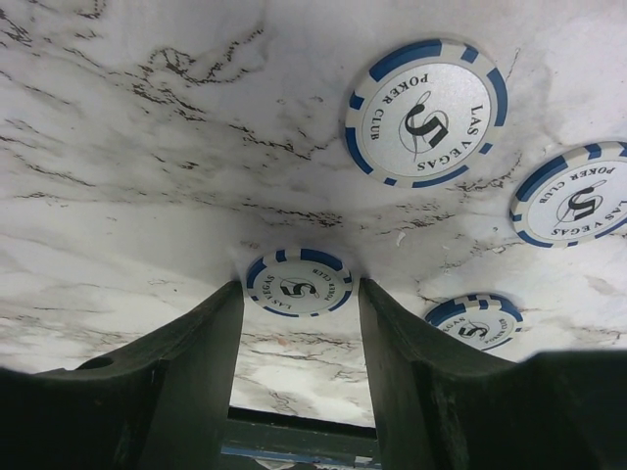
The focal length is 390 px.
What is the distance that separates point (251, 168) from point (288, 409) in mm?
188

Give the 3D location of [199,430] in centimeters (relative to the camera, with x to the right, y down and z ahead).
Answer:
(-2.7, 4.5, 8.9)

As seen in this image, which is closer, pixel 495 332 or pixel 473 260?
pixel 473 260

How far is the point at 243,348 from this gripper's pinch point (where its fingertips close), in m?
0.06

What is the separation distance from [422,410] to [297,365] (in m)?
0.15

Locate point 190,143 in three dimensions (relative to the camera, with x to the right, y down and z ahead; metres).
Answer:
(-0.034, -0.025, 0.103)

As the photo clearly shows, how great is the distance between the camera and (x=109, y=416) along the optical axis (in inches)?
2.08

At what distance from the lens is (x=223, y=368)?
0.11 metres

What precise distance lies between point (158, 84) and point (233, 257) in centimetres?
6.4

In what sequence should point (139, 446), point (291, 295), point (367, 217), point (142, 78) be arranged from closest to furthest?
1. point (139, 446)
2. point (142, 78)
3. point (367, 217)
4. point (291, 295)

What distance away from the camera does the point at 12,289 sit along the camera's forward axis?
151 millimetres

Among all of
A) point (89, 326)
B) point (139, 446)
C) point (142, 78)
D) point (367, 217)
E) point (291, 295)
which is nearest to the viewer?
point (139, 446)

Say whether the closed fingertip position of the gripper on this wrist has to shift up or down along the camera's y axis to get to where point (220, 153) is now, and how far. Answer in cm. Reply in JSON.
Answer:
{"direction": "up", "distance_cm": 4.3}

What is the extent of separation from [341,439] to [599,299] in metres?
0.21

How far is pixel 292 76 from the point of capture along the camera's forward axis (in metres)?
0.09

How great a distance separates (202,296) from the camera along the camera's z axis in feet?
0.51

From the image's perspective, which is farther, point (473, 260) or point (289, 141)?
point (473, 260)

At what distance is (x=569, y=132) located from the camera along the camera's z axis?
102 mm

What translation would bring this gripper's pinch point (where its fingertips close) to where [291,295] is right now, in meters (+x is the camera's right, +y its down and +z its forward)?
(-0.003, 0.003, 0.000)

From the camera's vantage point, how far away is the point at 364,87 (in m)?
0.09

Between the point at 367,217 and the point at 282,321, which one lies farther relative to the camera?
the point at 282,321

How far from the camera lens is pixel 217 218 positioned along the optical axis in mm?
124

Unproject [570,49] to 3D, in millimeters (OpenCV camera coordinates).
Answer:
(58, -42, 86)

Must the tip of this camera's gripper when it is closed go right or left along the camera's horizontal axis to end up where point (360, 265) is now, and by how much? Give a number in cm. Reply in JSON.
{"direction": "right", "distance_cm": 2.2}

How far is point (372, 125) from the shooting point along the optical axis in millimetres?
99

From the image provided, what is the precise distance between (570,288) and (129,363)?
15.9 cm

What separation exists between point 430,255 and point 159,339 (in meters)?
0.09
